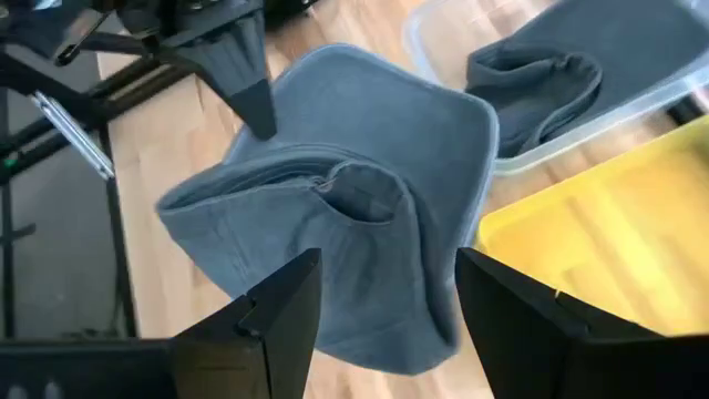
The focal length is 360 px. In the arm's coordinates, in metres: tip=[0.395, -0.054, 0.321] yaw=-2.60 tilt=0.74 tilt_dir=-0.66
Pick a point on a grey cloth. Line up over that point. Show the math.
Grey cloth: at (599, 49)
Where the gripper would land: (461, 305)
Gap right in the image ≈ 0.157 m
Gap up in the image ≈ 0.238 m
Image right, in the arm's axes = (cos(yaw), sin(yaw)) = (cos(-2.60), sin(-2.60)) = (-0.857, -0.516)
Image up, in the arm's axes = (-sin(yaw), cos(yaw)) = (0.516, -0.857)
Move = gap right × image right + gap up × image up = 0.157 × (-0.857, -0.516) + 0.238 × (0.516, -0.857) = (-0.012, -0.285) m
Goal = tip + move = (0.395, -0.054) + (-0.012, -0.285) = (0.383, -0.339) m
Distance to move = √((-0.012)² + (-0.285)²) = 0.285 m
Lined up already (within 0.02 m)? 0.285 ≥ 0.02, so no
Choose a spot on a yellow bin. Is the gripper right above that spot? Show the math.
Yellow bin: at (604, 236)
Where the gripper would land: (461, 305)
Gap right in the image ≈ 0.152 m
Gap up in the image ≈ 0.068 m
Image right, in the arm's axes = (cos(yaw), sin(yaw)) = (cos(-2.60), sin(-2.60)) = (-0.857, -0.516)
Image up, in the arm's axes = (-sin(yaw), cos(yaw)) = (0.516, -0.857)
Move = gap right × image right + gap up × image up = 0.152 × (-0.857, -0.516) + 0.068 × (0.516, -0.857) = (-0.095, -0.137) m
Goal = tip + move = (0.395, -0.054) + (-0.095, -0.137) = (0.300, -0.191) m
Distance to move = √((-0.095)² + (-0.137)²) = 0.167 m
Lined up (within 0.02 m)? 0.167 ≥ 0.02, so no
